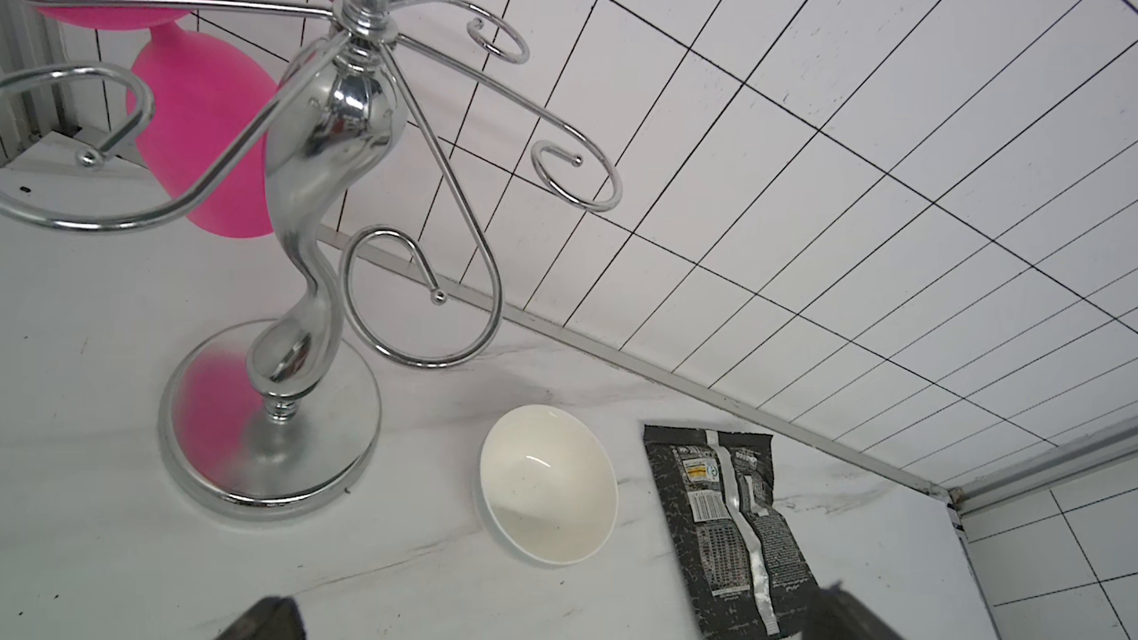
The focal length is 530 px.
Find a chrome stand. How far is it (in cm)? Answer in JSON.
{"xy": [269, 422], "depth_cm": 39.2}
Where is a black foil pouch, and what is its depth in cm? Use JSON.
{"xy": [750, 582], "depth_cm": 50.7}
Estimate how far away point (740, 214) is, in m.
0.499
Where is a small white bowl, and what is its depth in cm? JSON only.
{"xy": [546, 480], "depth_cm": 46.3}
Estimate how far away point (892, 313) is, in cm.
56.6
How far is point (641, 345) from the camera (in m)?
0.638
